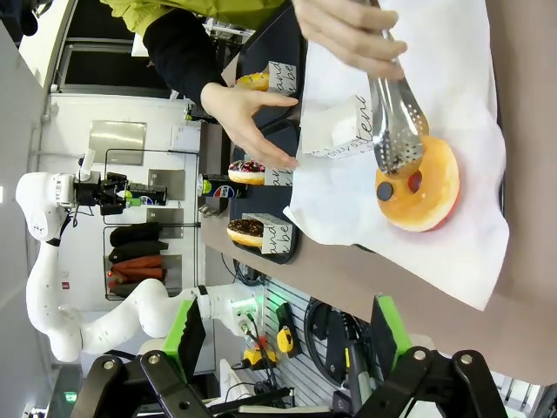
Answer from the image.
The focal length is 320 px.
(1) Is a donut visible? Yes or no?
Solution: Yes
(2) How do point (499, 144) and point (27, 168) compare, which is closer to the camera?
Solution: point (499, 144)
